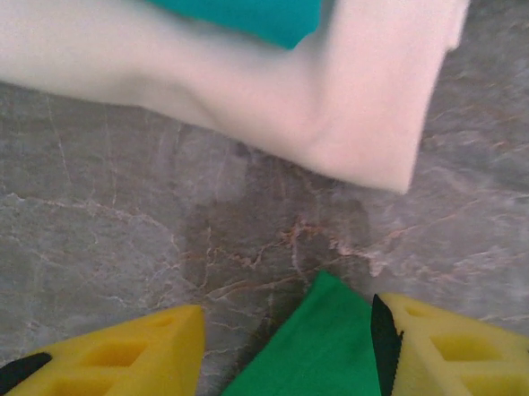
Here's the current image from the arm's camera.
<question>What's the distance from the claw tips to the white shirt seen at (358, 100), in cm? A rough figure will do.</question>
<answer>6</answer>
